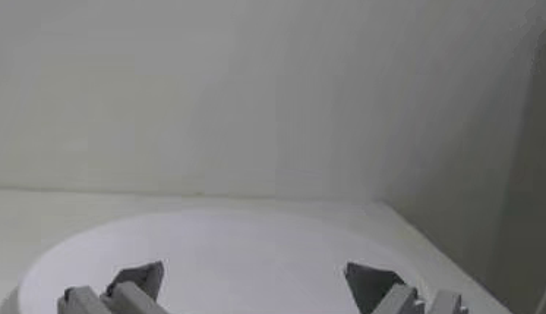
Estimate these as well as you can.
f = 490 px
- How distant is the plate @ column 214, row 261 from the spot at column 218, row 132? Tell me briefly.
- Just about 0.279 m.
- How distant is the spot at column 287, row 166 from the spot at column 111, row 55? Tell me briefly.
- Just about 0.293 m.
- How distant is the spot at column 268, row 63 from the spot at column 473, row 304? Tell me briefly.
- Just about 0.401 m.
